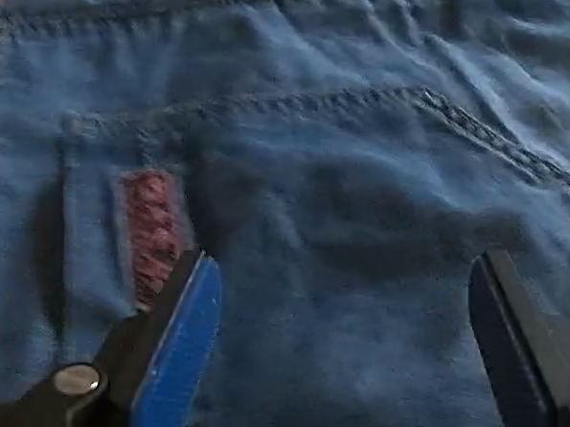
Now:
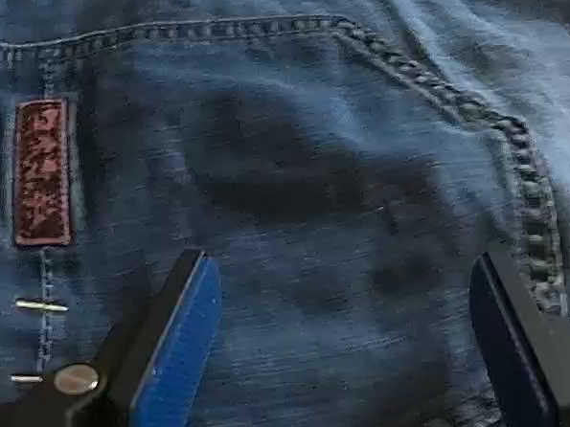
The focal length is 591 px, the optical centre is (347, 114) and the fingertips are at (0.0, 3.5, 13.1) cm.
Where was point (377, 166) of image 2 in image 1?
[475, 224]
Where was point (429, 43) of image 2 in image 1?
[498, 108]
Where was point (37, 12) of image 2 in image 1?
[127, 84]
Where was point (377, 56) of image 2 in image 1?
[456, 123]
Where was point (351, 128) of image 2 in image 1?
[444, 191]
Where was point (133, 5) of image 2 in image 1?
[224, 78]
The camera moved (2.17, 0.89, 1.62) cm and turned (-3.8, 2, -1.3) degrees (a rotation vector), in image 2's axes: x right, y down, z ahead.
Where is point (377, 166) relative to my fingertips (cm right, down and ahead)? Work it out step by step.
Same point in image 1: (475, 224)
Lens distortion: small
With the camera's turn undone = (475, 224) rotated by (3.8, -2, 1.3) degrees = (450, 186)
Disparity in x = 450 - 377 = 73 px
Pixels from centre = 450 - 347 = 103 px
Depth = (focal length * move right - pixels from centre * move ahead) / disparity = (591 * 2.17 - 103 * 1.62) / 73 = (1282.47 - 166.86) / 73 = 1115.61 / 73 = 15.3 cm
Right of the camera = (x - centre x) * depth / focal length = (377 - 347) * 15.3 / 591 = 0.8 cm
Down from the camera = (y - centre y) * depth / focal length = (166 - 114) * 15.3 / 591 = 1.3 cm
From the fingertips = (right, down, depth) - fingertips = (0.8, 1.3, 15.3) - (0.0, 3.5, 13.1) = (0.8, -2.2, 2.2) cm
Would closing now pinch that exact spot? no
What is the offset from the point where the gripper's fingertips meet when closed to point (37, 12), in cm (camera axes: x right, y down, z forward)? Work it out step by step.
Same point in image 1: (127, 84)
Lens distortion: too large to triangulate
Depth by eye ≈ 18.3 cm
Right of the camera ≈ -10.8 cm
Down from the camera ≈ -3.5 cm
From the fingertips = (right, down, depth) - fingertips = (-10.8, -3.5, 18.3) - (0.0, 3.5, 13.1) = (-10.8, -7.0, 5.2) cm
Would closing now pinch that exact spot? no
